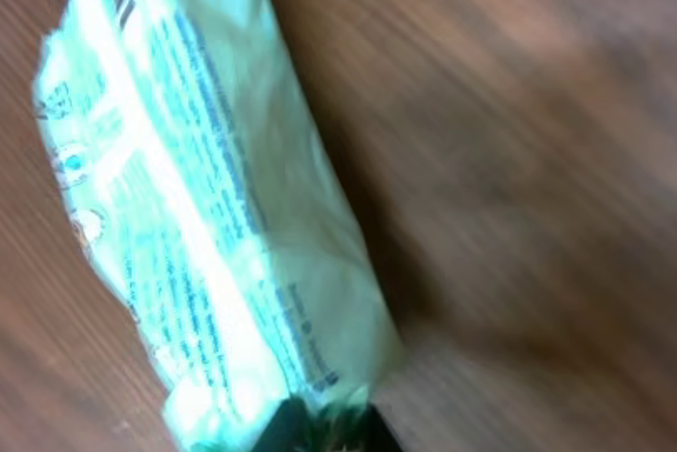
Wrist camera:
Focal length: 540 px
### Along the approach direction, how far must the gripper still advance to reach the green packet? Use a full sentence.
Depth-wise, along the approach, the green packet lies in front of the fingers by 0.010m.

### Check whether the green packet lies right of the TCP. Return a boolean.
False

### To center the gripper's aim on the green packet, which vertical direction in the camera picture? Use a full sentence.
In the camera picture, the jaws need to travel toward the green packet by going up.

